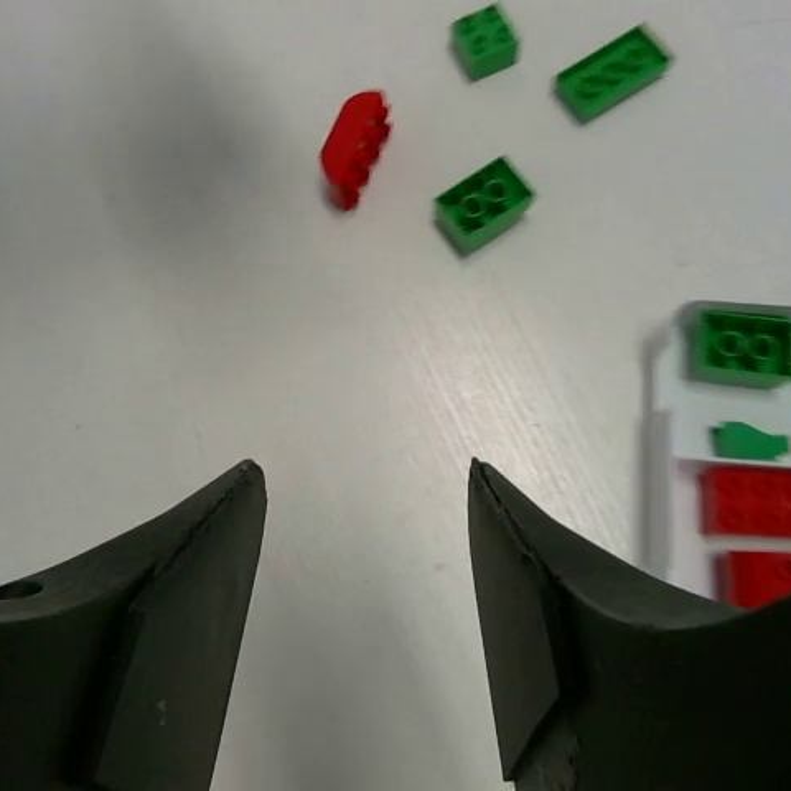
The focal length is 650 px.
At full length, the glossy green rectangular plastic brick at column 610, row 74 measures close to 68 mm.
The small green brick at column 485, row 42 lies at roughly 382 mm from the camera.
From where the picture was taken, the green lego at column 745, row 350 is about 332 mm away.
